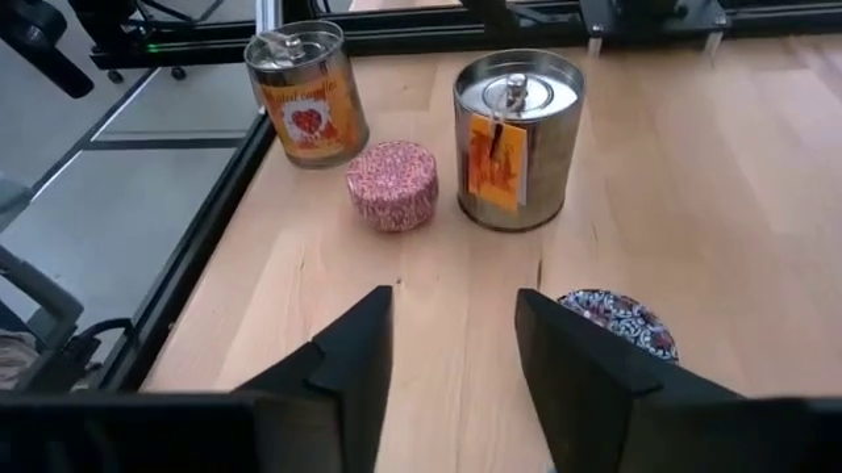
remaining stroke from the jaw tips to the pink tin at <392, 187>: 6.8 in
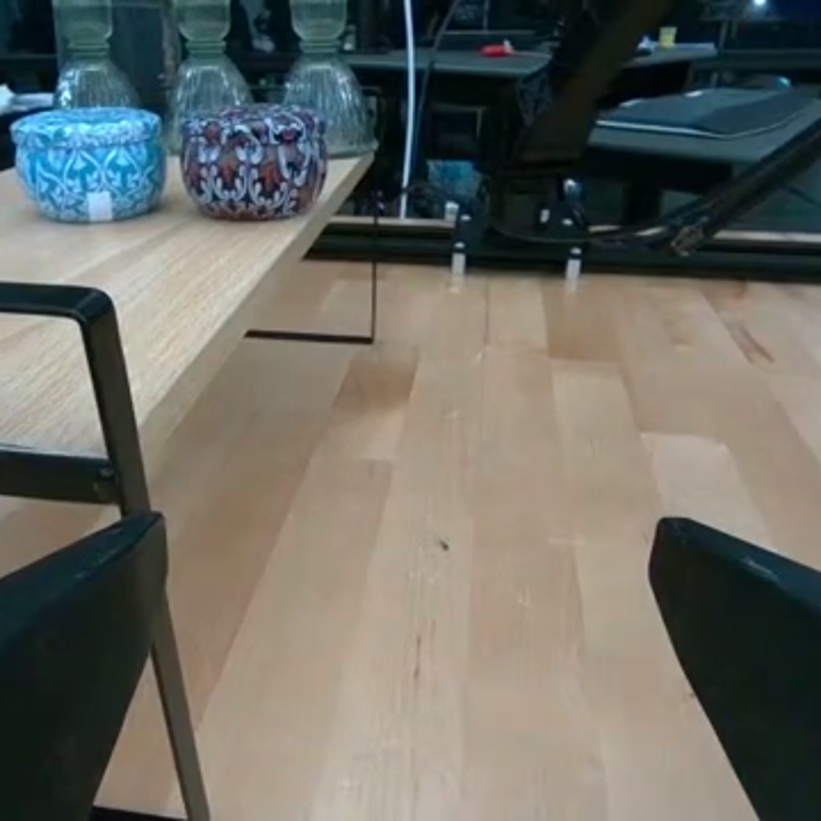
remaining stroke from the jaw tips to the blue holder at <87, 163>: 9.6 in
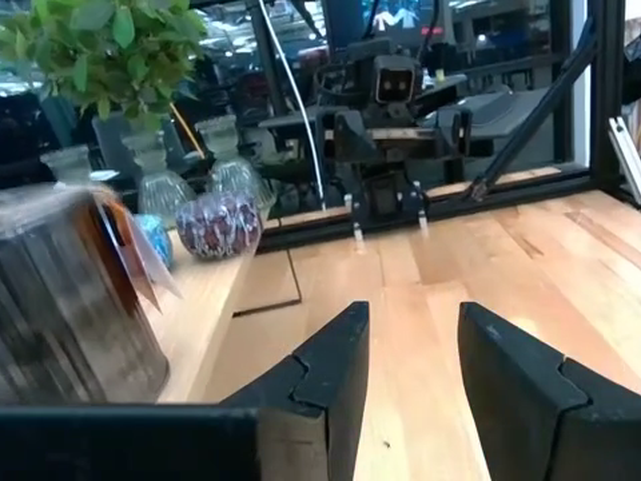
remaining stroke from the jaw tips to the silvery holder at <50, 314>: 1.3 in
